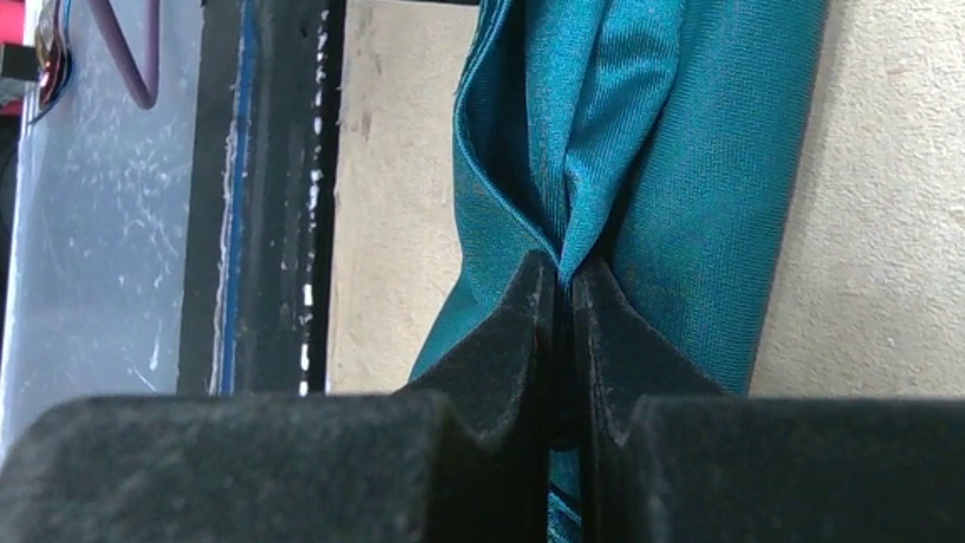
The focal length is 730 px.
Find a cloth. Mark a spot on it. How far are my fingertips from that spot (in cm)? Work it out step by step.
Where the fingertips would meet: at (565, 264), depth ≈ 15.0 cm
Cloth: at (640, 72), depth ≈ 12.8 cm
Ahead = object depth - fingertip depth = 12.8 - 15.0 = -2.2 cm
Right of the fingertips ≈ 1.3 cm
Down from the fingertips ≈ -3.6 cm
Straight-line distance = √(ahead² + right² + down²) = √((-2.2)² + 1.3² + (-3.6)²) = 4.4 cm
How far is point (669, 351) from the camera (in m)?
0.092
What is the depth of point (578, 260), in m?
0.129
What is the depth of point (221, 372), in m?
0.282
